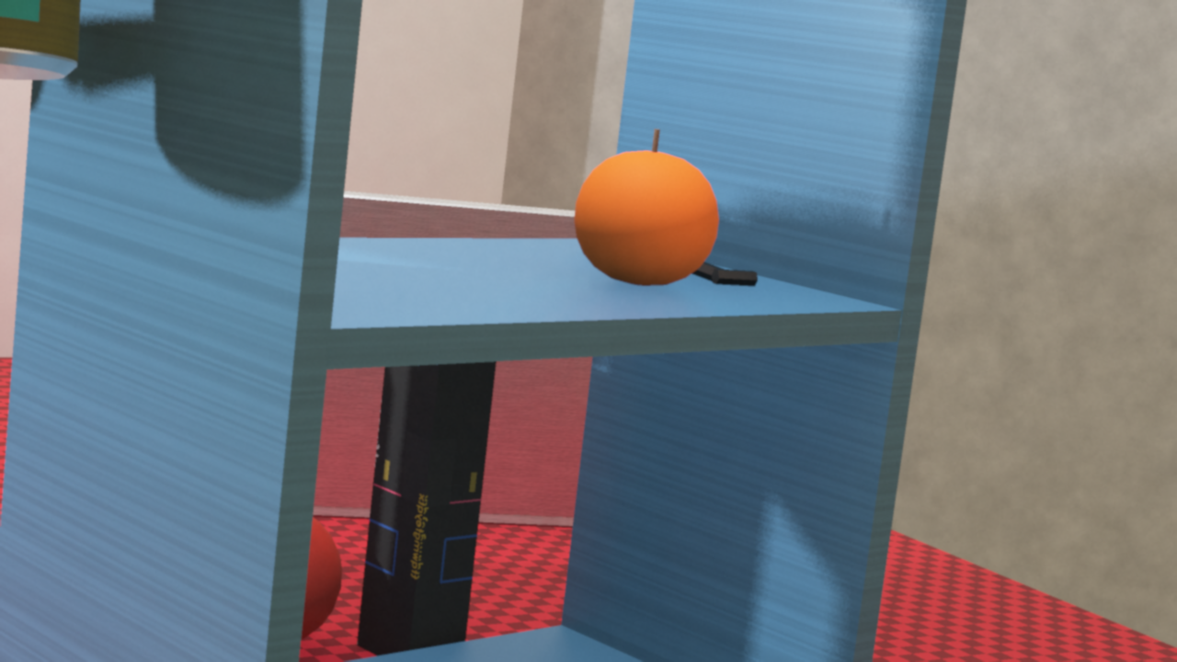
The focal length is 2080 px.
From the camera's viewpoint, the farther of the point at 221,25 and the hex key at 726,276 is the hex key at 726,276.
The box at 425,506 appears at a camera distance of 103.3 centimetres.
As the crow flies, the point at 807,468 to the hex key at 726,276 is 10.3 centimetres.
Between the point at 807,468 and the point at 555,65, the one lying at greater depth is the point at 555,65.
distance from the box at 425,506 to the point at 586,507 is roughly 9.8 centimetres
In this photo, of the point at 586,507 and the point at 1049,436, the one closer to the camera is the point at 586,507.
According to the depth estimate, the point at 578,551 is 109.5 centimetres from the camera.
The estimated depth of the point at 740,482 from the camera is 100.9 centimetres.
